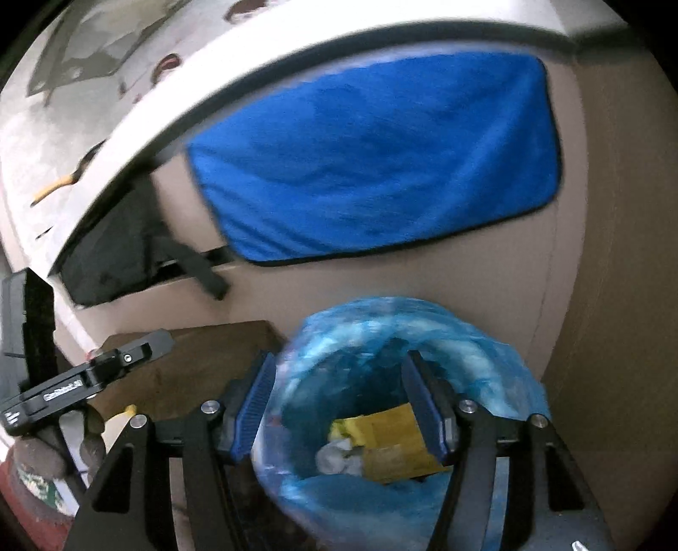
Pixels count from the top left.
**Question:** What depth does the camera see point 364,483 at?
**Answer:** Point 364,483 appears at a camera distance of 15.0 centimetres.

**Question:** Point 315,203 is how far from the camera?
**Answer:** Relative to the camera, point 315,203 sits at a depth of 23.0 centimetres.

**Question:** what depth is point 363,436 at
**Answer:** The distance between the lens and point 363,436 is 26.7 centimetres.

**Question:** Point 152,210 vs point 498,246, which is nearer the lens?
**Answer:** Of point 152,210 and point 498,246, the shallower in depth is point 498,246.

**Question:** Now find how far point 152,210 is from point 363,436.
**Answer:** The distance separating point 363,436 and point 152,210 is roughly 38.5 centimetres.

